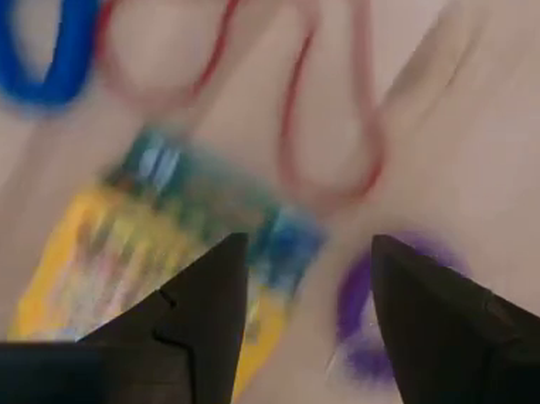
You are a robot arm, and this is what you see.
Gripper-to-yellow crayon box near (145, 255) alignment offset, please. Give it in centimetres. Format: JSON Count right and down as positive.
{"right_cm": -4.7, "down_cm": 1.2}
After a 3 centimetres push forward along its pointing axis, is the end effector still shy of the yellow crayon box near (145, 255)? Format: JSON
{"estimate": false}
